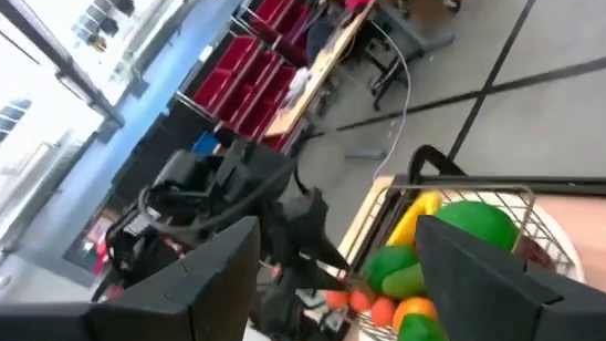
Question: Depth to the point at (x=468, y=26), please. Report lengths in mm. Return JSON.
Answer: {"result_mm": 2836}

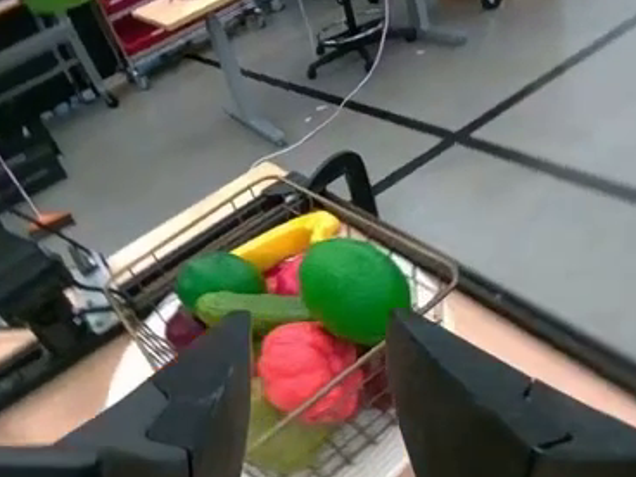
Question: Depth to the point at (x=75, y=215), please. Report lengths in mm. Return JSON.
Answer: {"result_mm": 2856}

